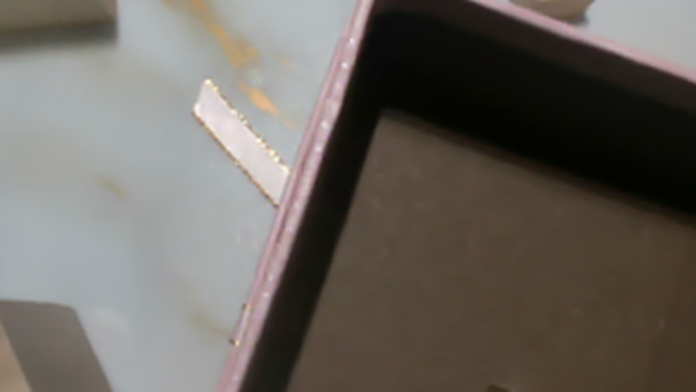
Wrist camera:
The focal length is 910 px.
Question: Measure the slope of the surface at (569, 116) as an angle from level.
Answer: 87°

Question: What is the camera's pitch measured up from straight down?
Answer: 9°

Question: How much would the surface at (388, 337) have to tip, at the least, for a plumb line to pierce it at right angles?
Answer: 0°

